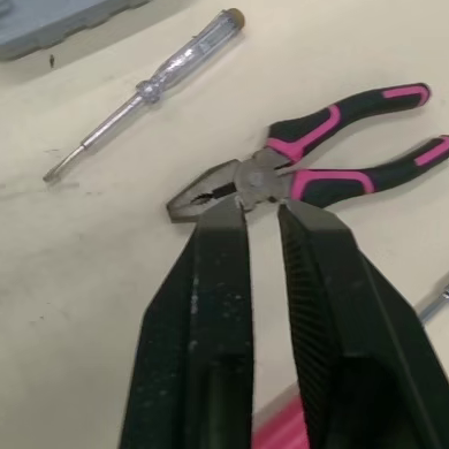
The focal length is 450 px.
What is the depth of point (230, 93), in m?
0.238
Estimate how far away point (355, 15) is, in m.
0.261
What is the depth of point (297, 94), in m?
0.244
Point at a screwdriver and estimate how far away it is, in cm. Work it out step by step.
Location: (228, 24)
Edge pixels: (47, 182), (241, 13)
Span in the image = √((241 - 47)² + (182 - 13)²) = 257 px
Actual span ≈ 13.1 cm
Depth = focal length × actual span / span in the image = 450 × 13.1 / 257 = 22.9 cm
